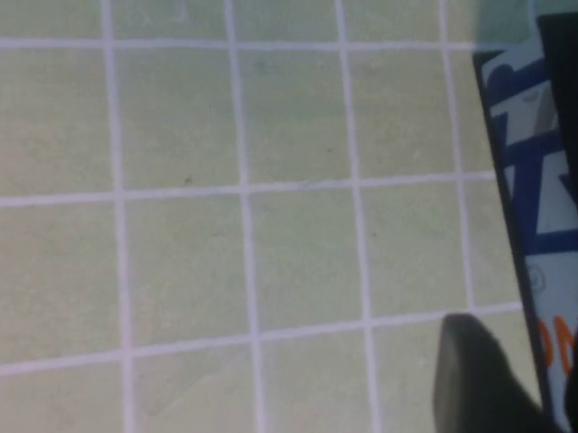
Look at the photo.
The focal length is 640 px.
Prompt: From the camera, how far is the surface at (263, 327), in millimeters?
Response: Depth: 207 mm.

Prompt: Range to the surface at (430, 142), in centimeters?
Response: That's 23.2 cm.

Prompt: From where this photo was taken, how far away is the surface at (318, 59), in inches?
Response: The depth is 8.8 in.

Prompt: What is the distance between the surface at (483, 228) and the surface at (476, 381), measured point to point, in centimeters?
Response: The distance is about 16.3 cm.

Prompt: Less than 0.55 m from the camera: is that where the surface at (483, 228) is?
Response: Yes

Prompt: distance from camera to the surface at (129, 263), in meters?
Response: Approximately 0.200 m.

